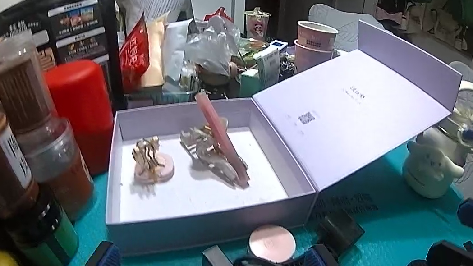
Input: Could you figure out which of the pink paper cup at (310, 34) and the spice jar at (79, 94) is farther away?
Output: The pink paper cup
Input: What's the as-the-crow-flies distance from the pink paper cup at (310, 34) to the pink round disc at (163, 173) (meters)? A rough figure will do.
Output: 0.39 metres
